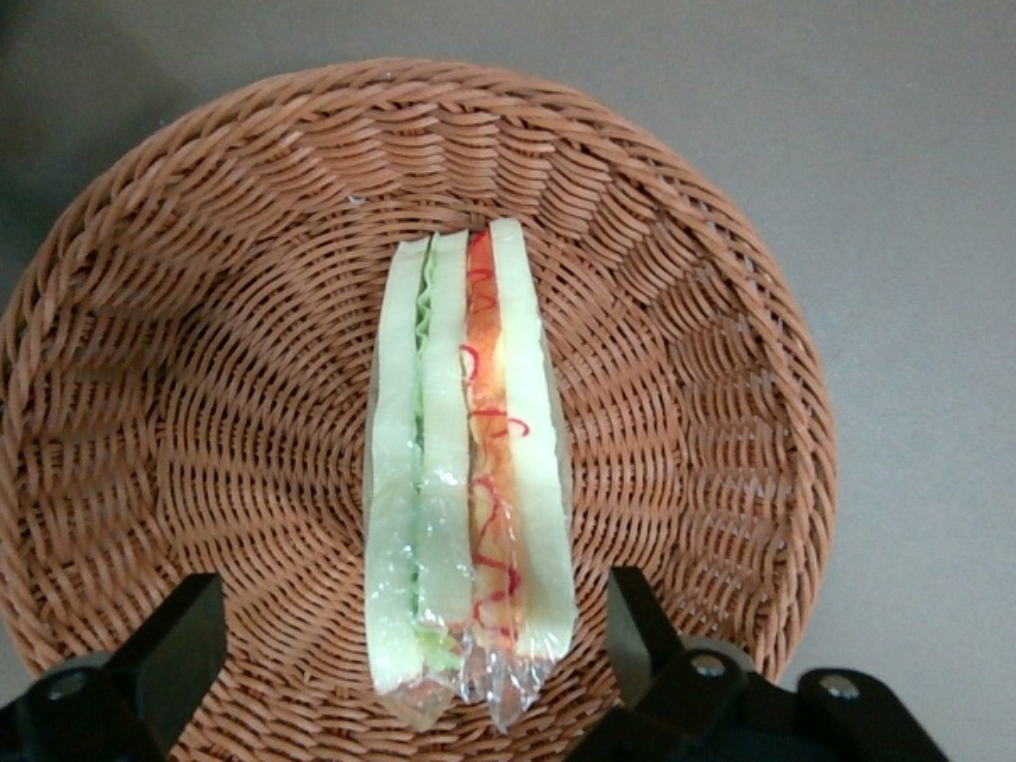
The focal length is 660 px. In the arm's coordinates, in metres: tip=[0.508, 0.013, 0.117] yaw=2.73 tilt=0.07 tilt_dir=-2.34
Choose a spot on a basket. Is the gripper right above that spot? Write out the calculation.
Basket: pixel (171, 428)
Going straight down, the gripper lands at: (456, 574)
Gap right in the picture: about -0.116 m
Gap up in the picture: about 0.019 m
Picture right, in the arm's axes = (cos(yaw), sin(yaw)) = (cos(2.73), sin(2.73)) = (-0.916, 0.400)
Picture up, in the arm's axes = (-sin(yaw), cos(yaw)) = (-0.400, -0.916)
Move = gap right * picture right + gap up * picture up = -0.116 * (-0.916, 0.400) + 0.019 * (-0.400, -0.916) = (0.099, -0.064) m
Goal = tip + move = (0.508, 0.013) + (0.099, -0.064) = (0.607, -0.051) m
Length of the move = sqrt(0.099^2 + (-0.064)^2) = 0.118 m
Lined up (within 0.02 m)? 0.118 >= 0.02, so no
